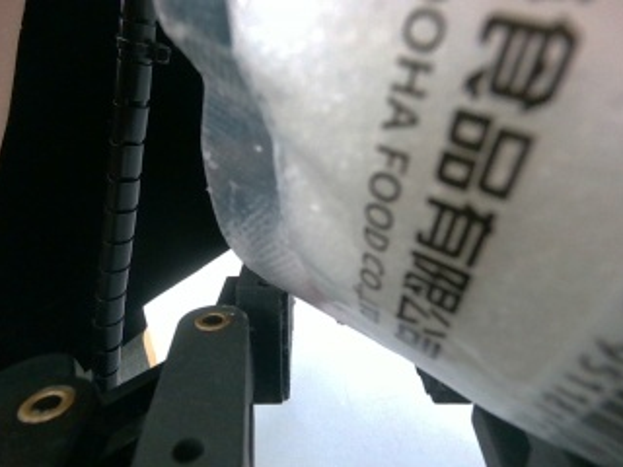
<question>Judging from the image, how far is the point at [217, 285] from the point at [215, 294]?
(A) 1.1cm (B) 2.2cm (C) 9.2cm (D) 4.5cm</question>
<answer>A</answer>
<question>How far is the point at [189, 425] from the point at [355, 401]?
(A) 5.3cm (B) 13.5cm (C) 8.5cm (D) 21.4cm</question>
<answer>D</answer>
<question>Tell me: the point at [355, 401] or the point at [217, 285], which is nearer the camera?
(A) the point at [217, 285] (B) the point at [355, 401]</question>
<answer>B</answer>
